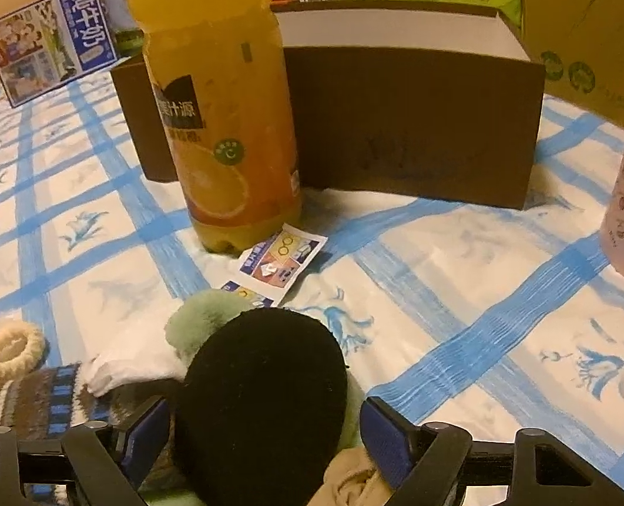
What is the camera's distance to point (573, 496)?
0.06 metres

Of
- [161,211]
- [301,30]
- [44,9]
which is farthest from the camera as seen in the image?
[44,9]

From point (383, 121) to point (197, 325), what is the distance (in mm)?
200

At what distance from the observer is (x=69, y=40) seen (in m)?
0.80

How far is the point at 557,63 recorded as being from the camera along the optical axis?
0.47 meters

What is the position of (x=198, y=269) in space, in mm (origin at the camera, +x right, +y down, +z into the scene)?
(-78, 11, 297)

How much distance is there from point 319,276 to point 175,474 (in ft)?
0.51

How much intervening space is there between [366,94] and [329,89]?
0.084ft

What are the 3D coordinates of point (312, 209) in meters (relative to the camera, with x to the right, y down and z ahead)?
(0.000, -0.033, 0.333)

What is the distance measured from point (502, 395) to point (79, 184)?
439 millimetres

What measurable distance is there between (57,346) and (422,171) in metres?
0.29

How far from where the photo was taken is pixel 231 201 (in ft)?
0.91

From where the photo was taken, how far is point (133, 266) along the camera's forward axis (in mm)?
306

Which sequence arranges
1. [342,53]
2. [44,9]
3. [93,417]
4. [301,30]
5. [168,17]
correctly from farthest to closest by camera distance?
[44,9], [301,30], [342,53], [168,17], [93,417]

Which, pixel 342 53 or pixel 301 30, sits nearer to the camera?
pixel 342 53

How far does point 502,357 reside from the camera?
21.7 centimetres

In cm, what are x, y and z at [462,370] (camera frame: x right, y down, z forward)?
(8.0, 5.9, 21.5)

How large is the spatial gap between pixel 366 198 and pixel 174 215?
0.16m

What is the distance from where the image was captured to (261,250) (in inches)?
11.43

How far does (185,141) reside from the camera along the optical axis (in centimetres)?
25.4

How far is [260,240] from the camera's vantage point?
29.8 centimetres

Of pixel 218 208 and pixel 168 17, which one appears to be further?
pixel 218 208

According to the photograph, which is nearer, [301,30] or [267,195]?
[267,195]
